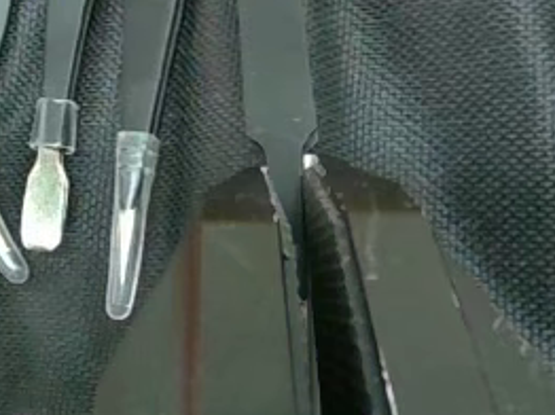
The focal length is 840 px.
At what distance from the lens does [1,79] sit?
115 mm

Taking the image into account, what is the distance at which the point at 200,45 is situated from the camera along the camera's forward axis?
113 millimetres

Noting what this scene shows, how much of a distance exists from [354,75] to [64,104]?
3.9cm

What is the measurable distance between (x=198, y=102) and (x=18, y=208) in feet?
0.093

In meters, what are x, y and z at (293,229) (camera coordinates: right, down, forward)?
(0.002, 0.002, 0.097)

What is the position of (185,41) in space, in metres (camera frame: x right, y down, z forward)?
(-0.013, -0.023, 0.114)

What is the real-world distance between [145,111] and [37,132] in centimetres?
1.5

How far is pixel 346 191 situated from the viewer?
0.084 metres

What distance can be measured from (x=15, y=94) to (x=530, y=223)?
0.231 ft

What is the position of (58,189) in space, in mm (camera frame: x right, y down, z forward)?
(-29, -2, 110)

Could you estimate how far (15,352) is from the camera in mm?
108

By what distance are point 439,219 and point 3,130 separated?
60mm

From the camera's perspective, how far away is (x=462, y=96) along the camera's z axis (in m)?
0.107

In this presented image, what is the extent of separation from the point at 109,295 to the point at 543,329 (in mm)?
53

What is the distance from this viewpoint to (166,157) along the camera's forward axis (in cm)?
11.1

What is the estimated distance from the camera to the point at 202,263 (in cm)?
7.1

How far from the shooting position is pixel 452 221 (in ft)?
0.353

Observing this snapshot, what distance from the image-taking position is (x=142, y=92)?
0.111m
